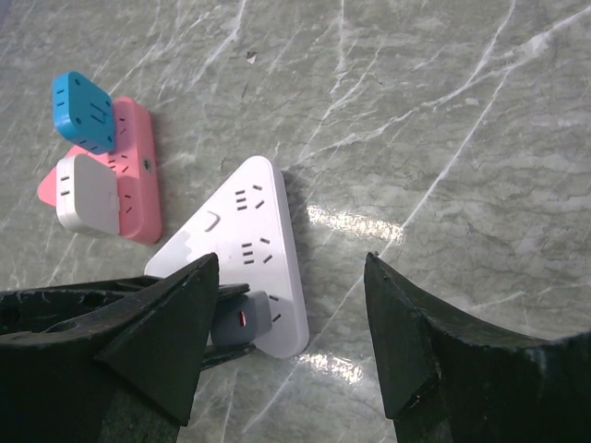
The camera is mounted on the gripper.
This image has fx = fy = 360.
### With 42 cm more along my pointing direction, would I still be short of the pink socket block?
no

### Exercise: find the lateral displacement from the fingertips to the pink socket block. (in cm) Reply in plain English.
15.7 cm to the left.

